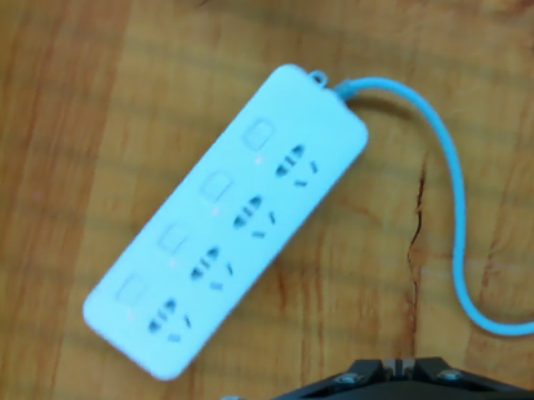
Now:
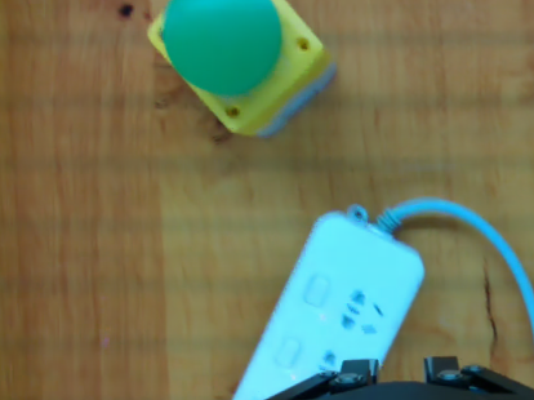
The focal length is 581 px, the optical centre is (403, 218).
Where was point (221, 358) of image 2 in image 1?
[149, 186]
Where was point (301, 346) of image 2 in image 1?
[232, 184]
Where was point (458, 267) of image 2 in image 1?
[400, 156]
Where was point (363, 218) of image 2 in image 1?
[321, 83]
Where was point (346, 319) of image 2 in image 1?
[281, 168]
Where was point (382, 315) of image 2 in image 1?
[316, 172]
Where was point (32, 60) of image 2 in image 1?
out of view
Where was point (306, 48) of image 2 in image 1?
out of view
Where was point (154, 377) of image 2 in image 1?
[77, 189]
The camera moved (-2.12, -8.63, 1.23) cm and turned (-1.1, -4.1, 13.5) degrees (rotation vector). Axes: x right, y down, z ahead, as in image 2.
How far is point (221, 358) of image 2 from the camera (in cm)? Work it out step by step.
Same point in image 1: (149, 186)
Lens distortion: small
Without the rotation = (149, 186) rotated by (1.1, 4.1, -13.5) degrees = (195, 230)
Parallax in y = 230 - 358 = -128 px
Pixels from centre = 230 - 218 = 12 px
Depth = (focal length × move down - pixels from centre × move ahead) / parallax = (581 × (-8.63) - 12 × 1.23) / (-128) = (-5014.03 - 14.76) / (-128) = -5028.79 / (-128) = 39.3 cm
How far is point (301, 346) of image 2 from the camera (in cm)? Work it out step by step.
Same point in image 1: (232, 184)
Lens distortion: small
Without the rotation = (232, 184) rotated by (1.1, 4.1, -13.5) degrees = (271, 209)
Parallax in y = 209 - 346 = -137 px
Pixels from centre = 209 - 218 = -9 px
Depth = (focal length × move down - pixels from centre × move ahead) / parallax = (581 × (-8.63) - (-9) × 1.23) / (-137) = (-5014.03 - (-11.07)) / (-137) = -5002.96 / (-137) = 36.5 cm
